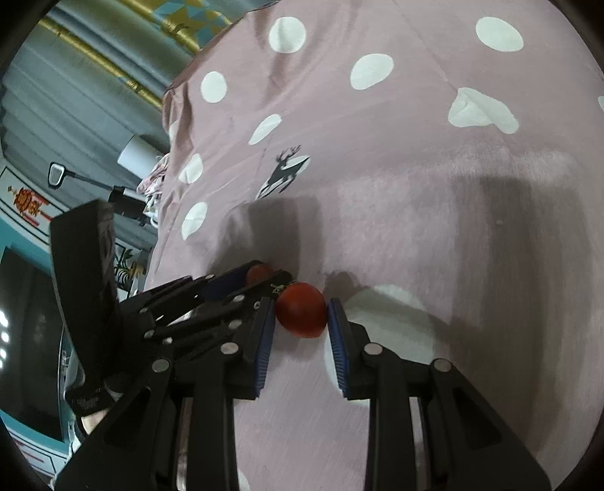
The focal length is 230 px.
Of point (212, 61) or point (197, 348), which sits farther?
point (212, 61)

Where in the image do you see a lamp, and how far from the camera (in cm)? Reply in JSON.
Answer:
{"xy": [134, 153], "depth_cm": 78.5}

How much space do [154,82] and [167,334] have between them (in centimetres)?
95.6

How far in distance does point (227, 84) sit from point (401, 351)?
48.1 centimetres

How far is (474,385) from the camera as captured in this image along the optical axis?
2.79 inches

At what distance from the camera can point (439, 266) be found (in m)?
0.108

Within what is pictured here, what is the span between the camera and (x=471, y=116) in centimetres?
10.9

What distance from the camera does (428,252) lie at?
0.375ft

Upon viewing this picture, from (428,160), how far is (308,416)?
0.171 metres

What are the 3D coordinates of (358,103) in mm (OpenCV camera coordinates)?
(63, -162, 222)

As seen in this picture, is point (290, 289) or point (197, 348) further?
point (290, 289)

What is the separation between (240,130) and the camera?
396mm

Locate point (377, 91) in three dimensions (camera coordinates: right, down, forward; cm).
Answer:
(8.4, -17.4, 20.9)

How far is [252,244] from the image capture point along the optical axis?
0.197 meters

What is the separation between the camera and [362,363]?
72 millimetres

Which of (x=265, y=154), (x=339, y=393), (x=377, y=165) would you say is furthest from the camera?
(x=265, y=154)

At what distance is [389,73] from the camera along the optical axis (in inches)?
8.07

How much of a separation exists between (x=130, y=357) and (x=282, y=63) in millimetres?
419
